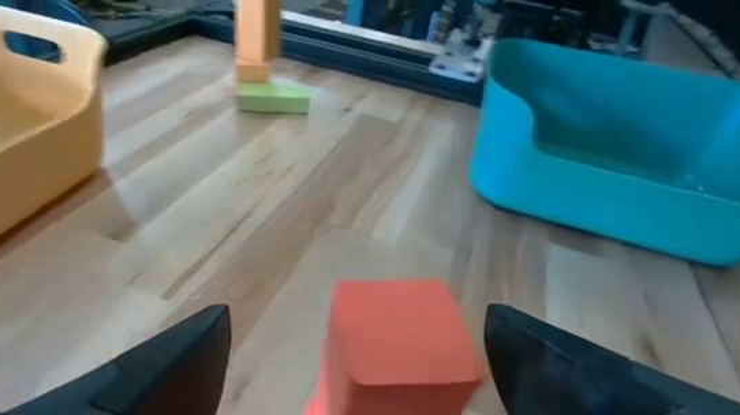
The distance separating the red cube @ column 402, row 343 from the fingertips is 1.5 cm.
